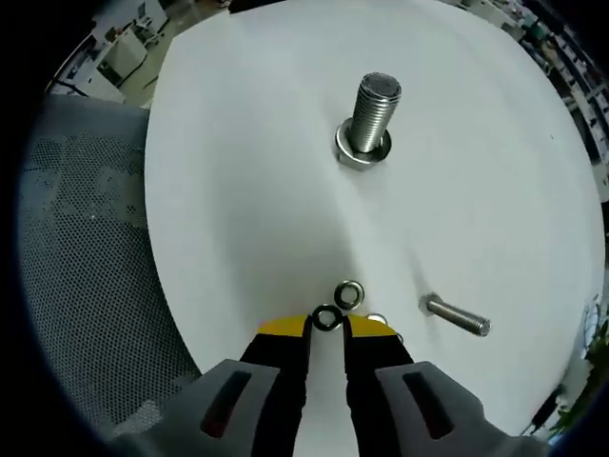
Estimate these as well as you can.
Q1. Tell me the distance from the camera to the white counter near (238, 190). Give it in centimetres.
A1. 13.2

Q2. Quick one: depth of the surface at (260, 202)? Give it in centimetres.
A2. 13.0

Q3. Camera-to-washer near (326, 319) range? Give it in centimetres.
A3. 12.2

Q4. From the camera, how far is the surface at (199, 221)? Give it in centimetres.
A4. 13.0

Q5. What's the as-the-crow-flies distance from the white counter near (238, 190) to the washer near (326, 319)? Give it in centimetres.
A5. 10.5

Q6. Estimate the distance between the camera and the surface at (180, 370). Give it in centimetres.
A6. 11.6

